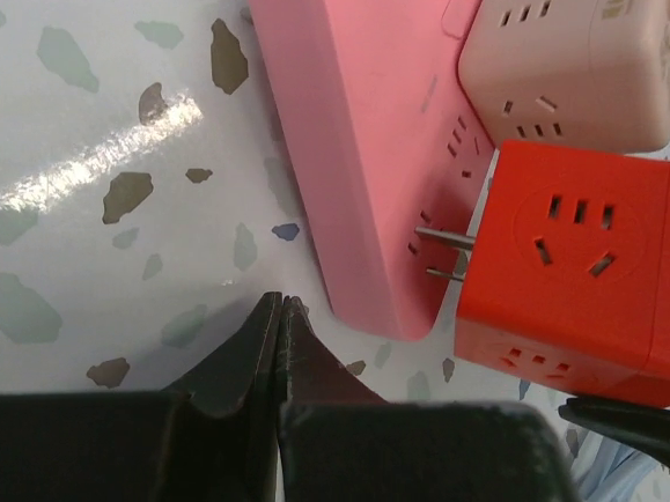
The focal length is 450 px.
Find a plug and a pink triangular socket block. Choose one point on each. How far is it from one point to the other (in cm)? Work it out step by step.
Plug: at (562, 310), depth ≈ 10.9 cm
Pink triangular socket block: at (362, 28), depth ≈ 12.8 cm
Offset in the image plane ≈ 9.0 cm
Depth offset = 12.8 − 10.9 = 1.9 cm
Total distance = √(offset in the image plane² + depth offset²) = √(9.0² + 1.9²) = 9.2 cm
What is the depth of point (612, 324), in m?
0.105
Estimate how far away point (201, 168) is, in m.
0.148
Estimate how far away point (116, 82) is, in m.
0.134
